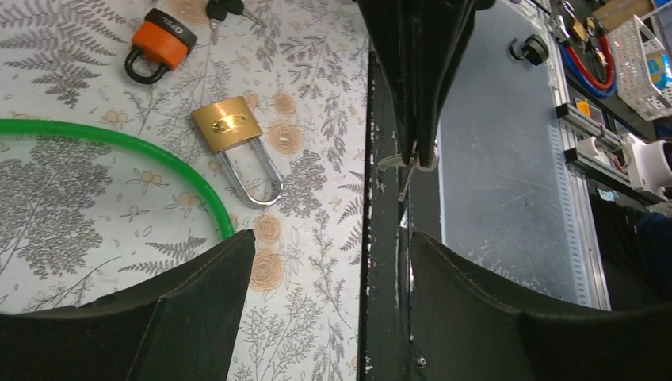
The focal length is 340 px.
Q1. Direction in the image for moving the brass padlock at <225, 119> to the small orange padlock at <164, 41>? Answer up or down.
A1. up

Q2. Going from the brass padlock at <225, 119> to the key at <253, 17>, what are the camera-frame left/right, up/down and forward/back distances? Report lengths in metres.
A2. 0.009 m to the right, 0.137 m up, 0.070 m forward

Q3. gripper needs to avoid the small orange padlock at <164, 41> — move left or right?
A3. right

